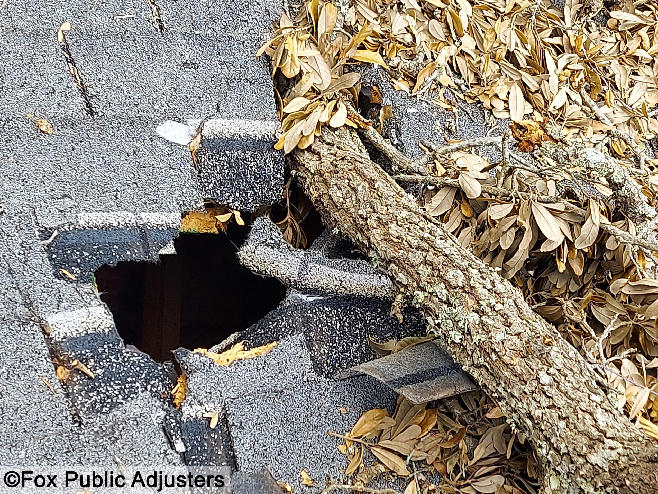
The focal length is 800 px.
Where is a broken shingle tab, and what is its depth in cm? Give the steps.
Pixel: (418, 373)
Edges: (343, 373), (477, 386)
Apparent size = √((477 - 343)² + (386 - 373)²) = 135 px
Real size ≈ 20.0 cm
Distance = focal length · real size / apparent size = 800 · 20.0 / 135 = 118.5 cm
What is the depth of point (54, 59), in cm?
120.9
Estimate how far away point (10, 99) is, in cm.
117.1
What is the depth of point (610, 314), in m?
1.285
